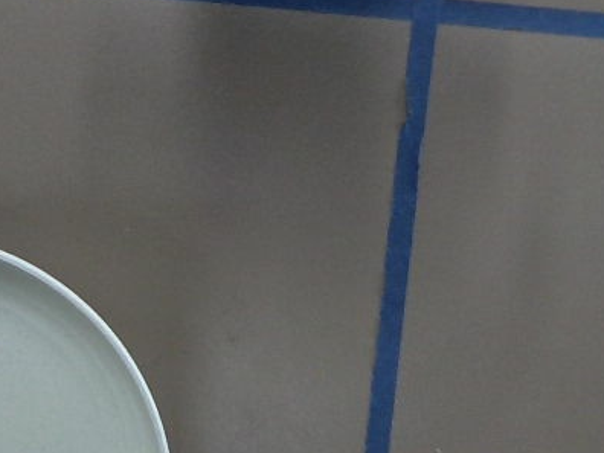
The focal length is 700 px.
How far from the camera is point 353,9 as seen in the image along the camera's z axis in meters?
0.279

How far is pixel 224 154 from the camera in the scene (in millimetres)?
282

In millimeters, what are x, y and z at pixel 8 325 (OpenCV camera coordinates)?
(-119, 40, 279)

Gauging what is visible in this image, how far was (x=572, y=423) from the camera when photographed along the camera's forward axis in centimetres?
30.5

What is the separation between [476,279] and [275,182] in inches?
3.58

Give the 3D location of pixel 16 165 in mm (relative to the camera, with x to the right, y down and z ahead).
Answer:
(-116, -25, 277)

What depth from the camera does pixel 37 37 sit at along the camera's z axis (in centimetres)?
27.1

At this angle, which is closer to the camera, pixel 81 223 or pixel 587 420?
pixel 81 223

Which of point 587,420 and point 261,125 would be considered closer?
point 261,125

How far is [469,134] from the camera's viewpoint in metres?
0.288

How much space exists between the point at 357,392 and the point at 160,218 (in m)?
0.108

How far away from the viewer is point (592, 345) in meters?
0.302

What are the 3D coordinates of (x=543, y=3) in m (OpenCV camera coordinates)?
(0.095, -0.088, 0.284)

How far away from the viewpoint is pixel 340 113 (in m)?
0.283

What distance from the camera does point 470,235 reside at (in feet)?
0.961

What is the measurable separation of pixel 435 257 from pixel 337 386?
6.7 centimetres

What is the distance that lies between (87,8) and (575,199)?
210 mm

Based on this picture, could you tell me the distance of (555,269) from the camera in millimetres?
297

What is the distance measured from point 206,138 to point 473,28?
114 millimetres

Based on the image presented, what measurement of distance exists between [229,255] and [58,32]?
0.113 meters
